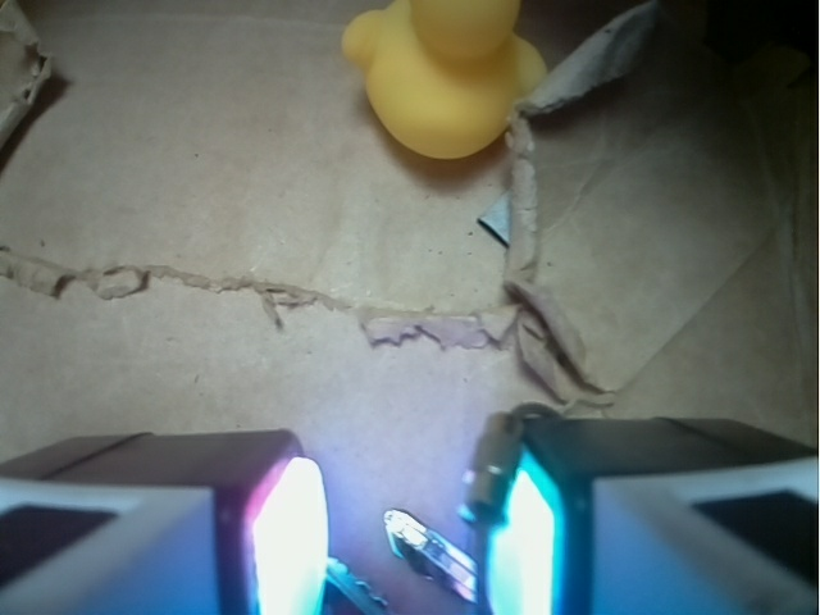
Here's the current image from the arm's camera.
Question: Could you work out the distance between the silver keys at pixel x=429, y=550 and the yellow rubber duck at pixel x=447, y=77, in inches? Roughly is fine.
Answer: 3 in

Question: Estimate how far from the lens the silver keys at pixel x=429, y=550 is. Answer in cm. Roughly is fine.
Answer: 6 cm

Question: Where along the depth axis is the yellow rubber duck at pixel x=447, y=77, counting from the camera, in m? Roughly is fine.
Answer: 0.07 m

